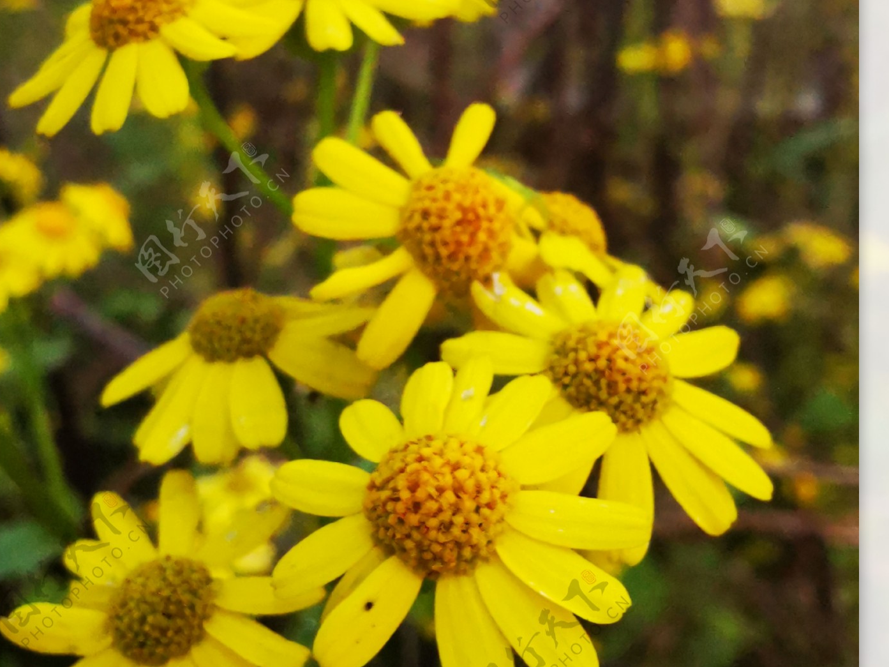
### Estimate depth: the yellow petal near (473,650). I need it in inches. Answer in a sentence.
In this image, the depth of the yellow petal near (473,650) is roughly 2.8 inches.

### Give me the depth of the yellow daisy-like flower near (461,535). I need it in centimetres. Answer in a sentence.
The z-distance from the camera to the yellow daisy-like flower near (461,535) is 7.2 centimetres.

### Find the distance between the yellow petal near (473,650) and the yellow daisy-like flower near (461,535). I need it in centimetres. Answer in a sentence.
The Euclidean distance from the yellow petal near (473,650) to the yellow daisy-like flower near (461,535) measures 0.7 centimetres.

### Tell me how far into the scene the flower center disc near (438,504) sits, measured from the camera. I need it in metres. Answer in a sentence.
The flower center disc near (438,504) appears at a camera distance of 0.072 metres.

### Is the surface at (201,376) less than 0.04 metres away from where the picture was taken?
No.

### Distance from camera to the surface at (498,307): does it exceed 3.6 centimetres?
Yes.

